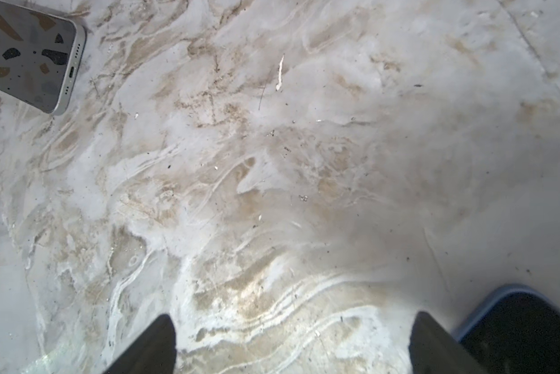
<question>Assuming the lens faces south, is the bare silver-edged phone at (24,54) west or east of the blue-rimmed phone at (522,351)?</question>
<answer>east</answer>
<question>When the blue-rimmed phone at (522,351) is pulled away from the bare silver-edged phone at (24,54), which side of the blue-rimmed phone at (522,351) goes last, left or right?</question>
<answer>left</answer>
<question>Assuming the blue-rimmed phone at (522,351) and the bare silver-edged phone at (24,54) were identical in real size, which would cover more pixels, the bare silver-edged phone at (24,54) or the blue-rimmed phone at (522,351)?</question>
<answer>the blue-rimmed phone</answer>
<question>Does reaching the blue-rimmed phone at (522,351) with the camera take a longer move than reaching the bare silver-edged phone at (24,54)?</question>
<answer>no</answer>
